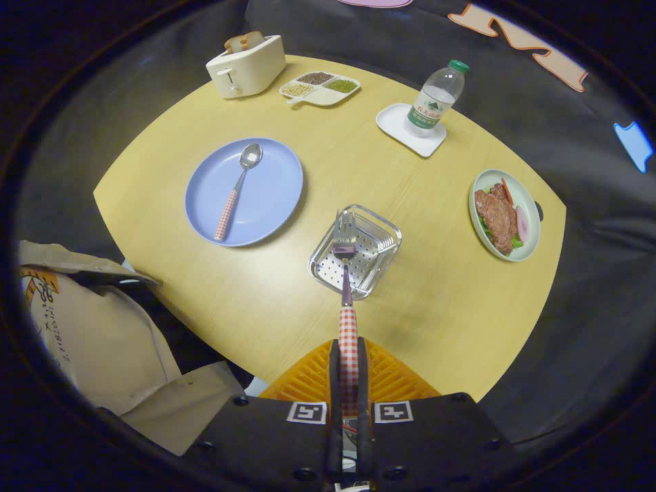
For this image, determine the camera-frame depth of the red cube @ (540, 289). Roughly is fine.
not in the image

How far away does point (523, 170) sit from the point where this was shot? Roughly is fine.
0.37 m

